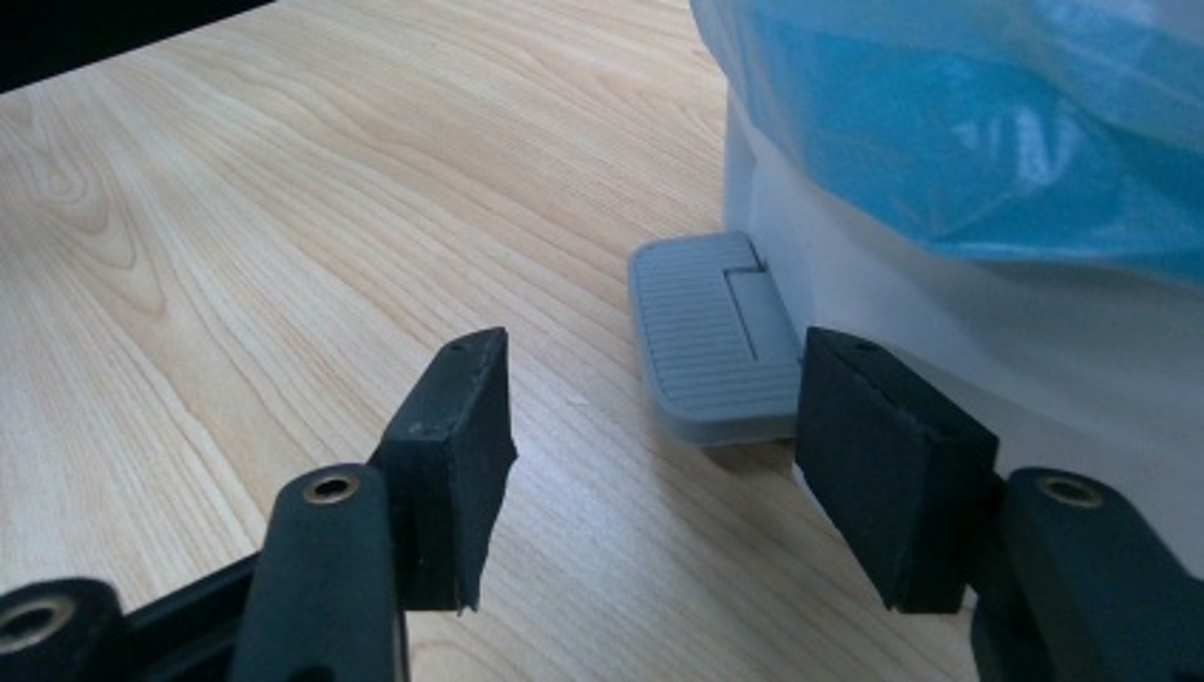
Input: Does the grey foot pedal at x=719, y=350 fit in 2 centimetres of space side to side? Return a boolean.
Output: false
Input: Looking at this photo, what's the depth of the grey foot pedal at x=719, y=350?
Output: 0.157 metres
